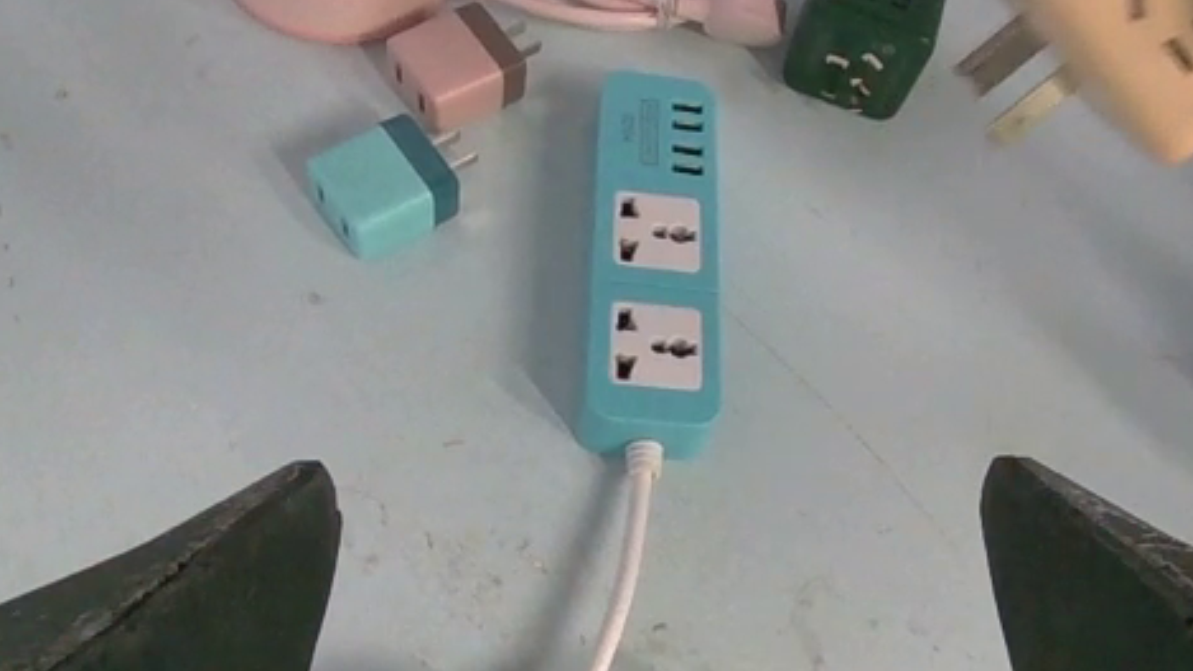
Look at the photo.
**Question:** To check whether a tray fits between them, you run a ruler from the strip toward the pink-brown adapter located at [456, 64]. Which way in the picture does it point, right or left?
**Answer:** left

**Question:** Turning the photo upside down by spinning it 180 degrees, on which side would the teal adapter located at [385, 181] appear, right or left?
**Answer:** right

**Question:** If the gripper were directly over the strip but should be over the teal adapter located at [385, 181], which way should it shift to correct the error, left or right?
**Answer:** left

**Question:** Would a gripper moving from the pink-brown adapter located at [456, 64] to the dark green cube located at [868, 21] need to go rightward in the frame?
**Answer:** yes

